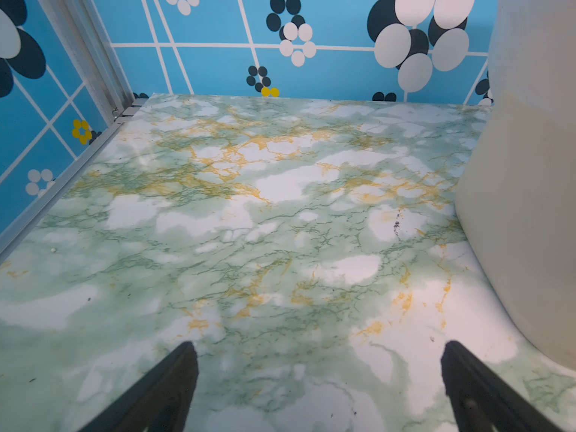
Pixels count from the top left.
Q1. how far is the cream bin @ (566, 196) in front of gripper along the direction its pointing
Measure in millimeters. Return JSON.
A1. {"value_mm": 60}

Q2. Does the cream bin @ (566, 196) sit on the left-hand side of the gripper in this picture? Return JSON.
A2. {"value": false}

